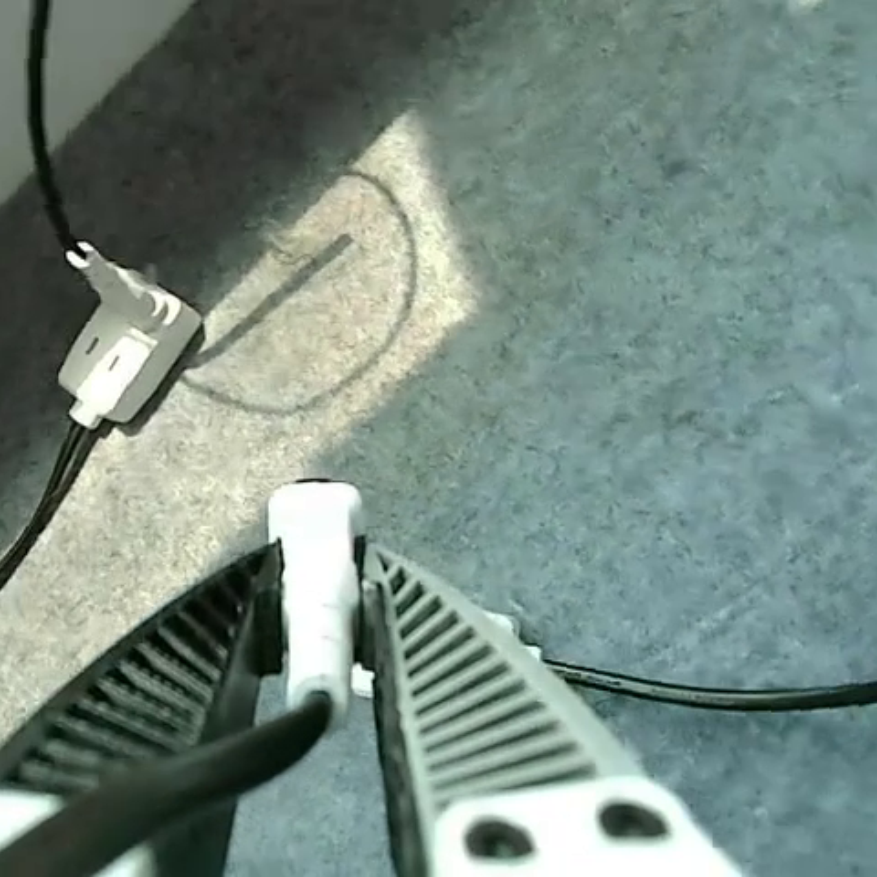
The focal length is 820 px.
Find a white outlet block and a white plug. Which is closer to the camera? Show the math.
White outlet block: at (123, 349), depth ≈ 32.5 cm
White plug: at (316, 530), depth ≈ 13.6 cm
Comparison: 13.6 < 32.5
Closer to the camera: white plug
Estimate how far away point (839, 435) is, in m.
0.248
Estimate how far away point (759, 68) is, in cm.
27.8
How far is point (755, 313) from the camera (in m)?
0.262
